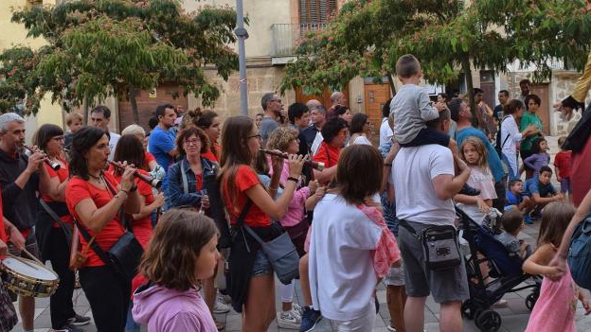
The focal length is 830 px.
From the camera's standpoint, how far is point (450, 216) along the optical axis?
5256mm

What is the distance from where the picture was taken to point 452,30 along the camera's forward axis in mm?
13453

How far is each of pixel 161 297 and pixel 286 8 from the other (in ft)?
86.1

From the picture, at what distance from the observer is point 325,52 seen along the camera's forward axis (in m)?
22.3

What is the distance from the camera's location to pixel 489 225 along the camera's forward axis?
674 cm

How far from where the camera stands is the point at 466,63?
46.9 feet

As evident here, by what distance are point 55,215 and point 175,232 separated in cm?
347

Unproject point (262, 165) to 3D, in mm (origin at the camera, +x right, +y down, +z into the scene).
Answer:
(-242, -7, 6199)

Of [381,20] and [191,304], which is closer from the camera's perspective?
[191,304]

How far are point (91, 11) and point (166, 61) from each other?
3316 millimetres

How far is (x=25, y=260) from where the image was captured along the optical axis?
568 centimetres

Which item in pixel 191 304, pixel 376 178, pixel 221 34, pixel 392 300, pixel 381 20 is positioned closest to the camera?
pixel 191 304

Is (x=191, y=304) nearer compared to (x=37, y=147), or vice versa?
(x=191, y=304)

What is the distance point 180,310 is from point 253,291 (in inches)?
76.8

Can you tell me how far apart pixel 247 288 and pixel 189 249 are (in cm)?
189

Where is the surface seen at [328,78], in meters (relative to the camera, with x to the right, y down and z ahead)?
(0.85, -2.28, 21.48)

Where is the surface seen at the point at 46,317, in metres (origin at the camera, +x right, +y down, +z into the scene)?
(-2.34, 1.43, 7.92)

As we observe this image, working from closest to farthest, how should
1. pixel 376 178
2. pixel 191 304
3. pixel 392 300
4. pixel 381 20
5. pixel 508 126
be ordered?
pixel 191 304, pixel 376 178, pixel 392 300, pixel 508 126, pixel 381 20

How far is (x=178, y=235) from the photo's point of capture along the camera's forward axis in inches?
128

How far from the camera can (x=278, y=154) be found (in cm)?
533

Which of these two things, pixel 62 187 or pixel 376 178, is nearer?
pixel 376 178

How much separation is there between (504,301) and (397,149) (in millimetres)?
2403

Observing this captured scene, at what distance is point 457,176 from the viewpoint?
5.41 metres
